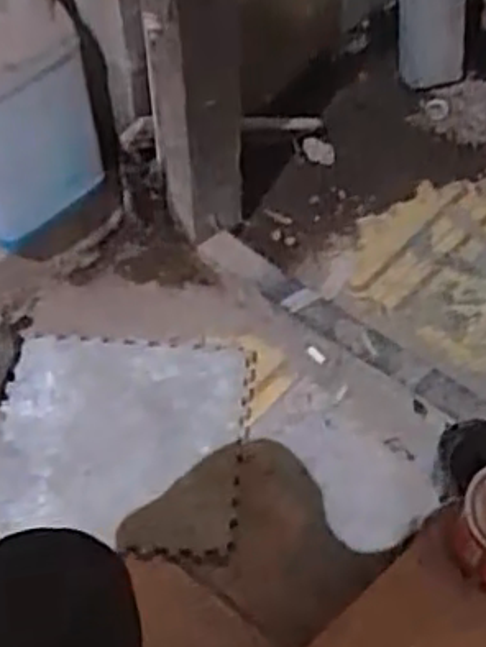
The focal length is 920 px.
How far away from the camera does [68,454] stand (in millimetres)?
1137

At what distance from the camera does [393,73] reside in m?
1.528

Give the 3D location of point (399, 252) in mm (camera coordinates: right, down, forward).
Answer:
(228, -102, 1343)

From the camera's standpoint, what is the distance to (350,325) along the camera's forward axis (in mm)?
1253

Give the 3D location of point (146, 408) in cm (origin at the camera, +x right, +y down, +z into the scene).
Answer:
(-12.0, 10.8, 117.5)

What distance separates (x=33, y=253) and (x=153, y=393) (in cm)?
24.0

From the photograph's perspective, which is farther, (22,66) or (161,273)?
(161,273)

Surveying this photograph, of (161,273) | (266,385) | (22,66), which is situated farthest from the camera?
(161,273)

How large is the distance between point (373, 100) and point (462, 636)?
1060 mm

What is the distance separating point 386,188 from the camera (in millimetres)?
1404

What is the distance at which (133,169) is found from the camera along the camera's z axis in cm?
124.6

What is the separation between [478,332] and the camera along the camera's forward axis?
126.1cm

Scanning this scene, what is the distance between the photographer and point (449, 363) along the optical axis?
1221 millimetres

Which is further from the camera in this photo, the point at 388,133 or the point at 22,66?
the point at 388,133

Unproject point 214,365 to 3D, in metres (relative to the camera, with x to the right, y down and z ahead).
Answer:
(-0.036, 0.056, 1.216)

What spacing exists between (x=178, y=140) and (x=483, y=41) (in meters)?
0.666

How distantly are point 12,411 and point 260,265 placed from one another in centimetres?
39.0

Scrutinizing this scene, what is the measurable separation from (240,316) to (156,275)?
6.23 inches

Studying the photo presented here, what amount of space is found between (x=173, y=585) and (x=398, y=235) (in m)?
0.618

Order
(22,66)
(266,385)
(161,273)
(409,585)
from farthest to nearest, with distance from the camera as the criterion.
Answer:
1. (161,273)
2. (266,385)
3. (22,66)
4. (409,585)

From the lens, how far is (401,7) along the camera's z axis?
1496mm

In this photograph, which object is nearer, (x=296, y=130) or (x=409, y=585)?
(x=409, y=585)

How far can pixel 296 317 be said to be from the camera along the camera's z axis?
49.22 inches
